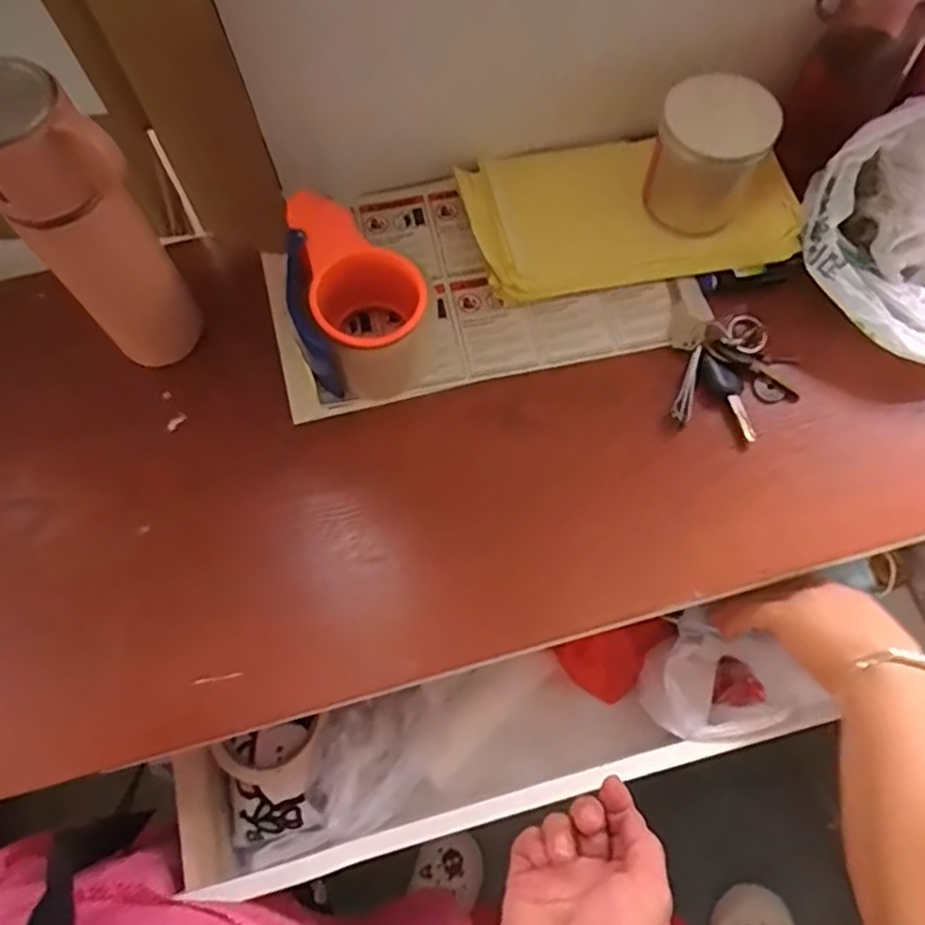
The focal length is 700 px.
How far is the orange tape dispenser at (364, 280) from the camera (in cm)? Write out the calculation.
Endpoints: (285, 213), (419, 323)
Real size ≈ 12.6 cm
Size in pixels = √((419 − 285)² + (323 − 213)²) = 173 px
Distance from the camera = focal length × real size / size in pixels = 700 × 12.6 / 173 = 51.0 cm
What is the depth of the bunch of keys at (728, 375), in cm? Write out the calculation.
Endpoints: (746, 313), (746, 443)
Real size ≈ 9.6 cm
Size in pixels = 443 − 313 = 130 px
Distance from the camera = focal length × real size / size in pixels = 700 × 9.6 / 130 = 51.7 cm
